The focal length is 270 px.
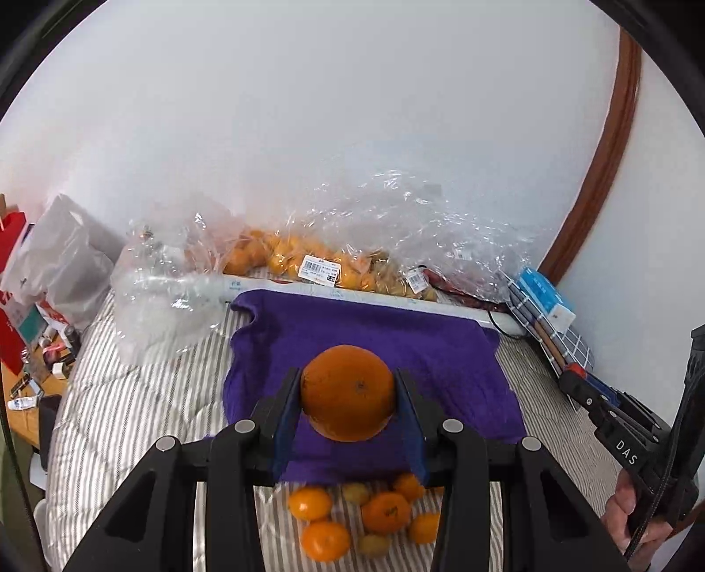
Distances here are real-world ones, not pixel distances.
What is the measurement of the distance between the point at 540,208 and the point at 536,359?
360mm

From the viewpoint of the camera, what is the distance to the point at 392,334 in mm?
365

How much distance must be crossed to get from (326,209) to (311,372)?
14.37 inches

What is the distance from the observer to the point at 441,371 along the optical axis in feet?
1.094

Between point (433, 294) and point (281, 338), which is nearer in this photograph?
point (281, 338)

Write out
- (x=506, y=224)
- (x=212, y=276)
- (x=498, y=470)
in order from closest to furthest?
(x=498, y=470), (x=212, y=276), (x=506, y=224)

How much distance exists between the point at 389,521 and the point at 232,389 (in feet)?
0.584

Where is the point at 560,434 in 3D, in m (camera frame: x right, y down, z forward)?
(0.344, 0.234, 0.295)

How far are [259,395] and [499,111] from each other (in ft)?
1.935

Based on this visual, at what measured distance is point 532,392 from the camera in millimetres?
356

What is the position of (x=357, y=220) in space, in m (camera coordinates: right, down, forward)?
(0.009, -0.109, 0.444)

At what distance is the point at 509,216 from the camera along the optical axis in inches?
20.73

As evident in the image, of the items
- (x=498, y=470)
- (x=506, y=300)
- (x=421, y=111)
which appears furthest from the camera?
(x=506, y=300)

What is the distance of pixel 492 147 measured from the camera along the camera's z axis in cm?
42.4

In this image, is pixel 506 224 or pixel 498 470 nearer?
pixel 498 470

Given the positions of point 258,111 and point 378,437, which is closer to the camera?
point 378,437

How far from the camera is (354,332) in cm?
34.9

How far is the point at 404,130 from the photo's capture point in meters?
0.391

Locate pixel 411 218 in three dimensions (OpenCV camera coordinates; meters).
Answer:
(0.103, -0.118, 0.458)

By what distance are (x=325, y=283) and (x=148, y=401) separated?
11.18 inches

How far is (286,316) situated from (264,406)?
244mm

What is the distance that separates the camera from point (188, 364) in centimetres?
25.1

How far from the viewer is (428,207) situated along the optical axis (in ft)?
1.515
